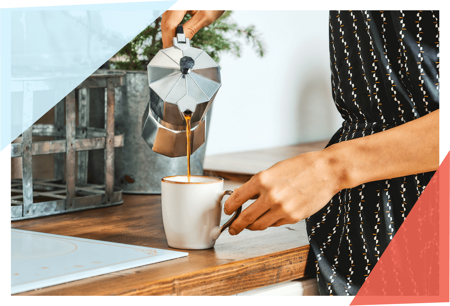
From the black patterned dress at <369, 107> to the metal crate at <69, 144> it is 52 cm.
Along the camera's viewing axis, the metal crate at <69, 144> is 124 cm out.
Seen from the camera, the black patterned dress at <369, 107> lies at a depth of 104 cm.
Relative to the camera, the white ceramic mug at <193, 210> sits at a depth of 96 cm.
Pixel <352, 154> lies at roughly 93 cm from the camera.
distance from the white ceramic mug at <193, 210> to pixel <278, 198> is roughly 12 cm
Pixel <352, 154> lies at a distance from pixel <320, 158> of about 4 cm.
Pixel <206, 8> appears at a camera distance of 119 cm.
